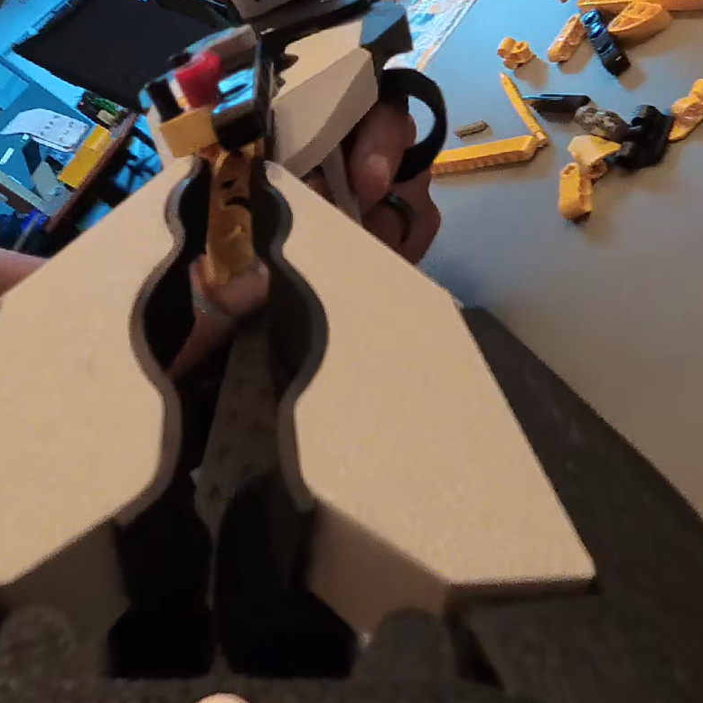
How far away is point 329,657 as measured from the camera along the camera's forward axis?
0.753 ft

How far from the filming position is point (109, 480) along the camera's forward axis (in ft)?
0.237

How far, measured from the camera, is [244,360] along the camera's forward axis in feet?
1.241

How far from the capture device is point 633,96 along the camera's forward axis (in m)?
0.287
